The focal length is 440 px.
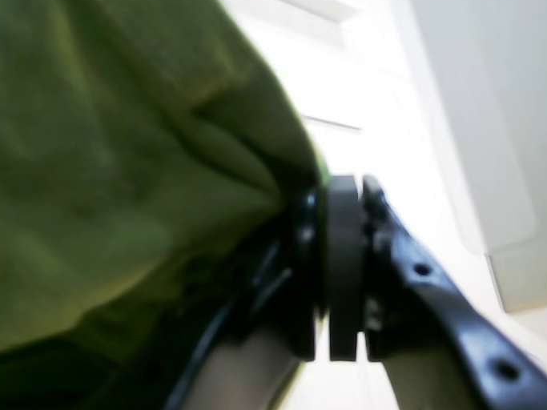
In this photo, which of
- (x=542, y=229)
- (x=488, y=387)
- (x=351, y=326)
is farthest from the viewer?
(x=542, y=229)

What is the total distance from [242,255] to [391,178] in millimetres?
562

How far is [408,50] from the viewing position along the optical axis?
76.4cm

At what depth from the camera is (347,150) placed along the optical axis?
59.6 centimetres

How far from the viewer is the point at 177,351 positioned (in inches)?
2.69

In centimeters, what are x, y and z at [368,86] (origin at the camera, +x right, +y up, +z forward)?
(14.9, 18.3, 67.2)

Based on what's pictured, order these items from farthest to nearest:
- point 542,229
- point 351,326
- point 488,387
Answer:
1. point 542,229
2. point 351,326
3. point 488,387

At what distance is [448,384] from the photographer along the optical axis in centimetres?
6.3

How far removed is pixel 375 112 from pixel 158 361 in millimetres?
636

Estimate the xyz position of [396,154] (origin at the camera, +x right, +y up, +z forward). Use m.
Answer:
(0.188, 0.077, 0.646)

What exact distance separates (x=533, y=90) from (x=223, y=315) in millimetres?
727

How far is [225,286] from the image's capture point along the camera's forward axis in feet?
0.273

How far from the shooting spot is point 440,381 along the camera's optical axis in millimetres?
65

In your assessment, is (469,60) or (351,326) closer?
(351,326)

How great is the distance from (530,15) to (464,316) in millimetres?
760

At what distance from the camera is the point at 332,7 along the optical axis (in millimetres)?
673

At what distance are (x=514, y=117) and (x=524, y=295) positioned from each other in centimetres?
28.7

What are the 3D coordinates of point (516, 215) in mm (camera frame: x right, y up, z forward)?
(391, -17, 653)

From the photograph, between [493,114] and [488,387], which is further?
[493,114]

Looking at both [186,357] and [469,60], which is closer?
[186,357]

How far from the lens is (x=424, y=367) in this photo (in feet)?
0.240

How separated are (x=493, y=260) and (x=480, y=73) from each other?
1.055 ft

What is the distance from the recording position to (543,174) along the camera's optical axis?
622 millimetres
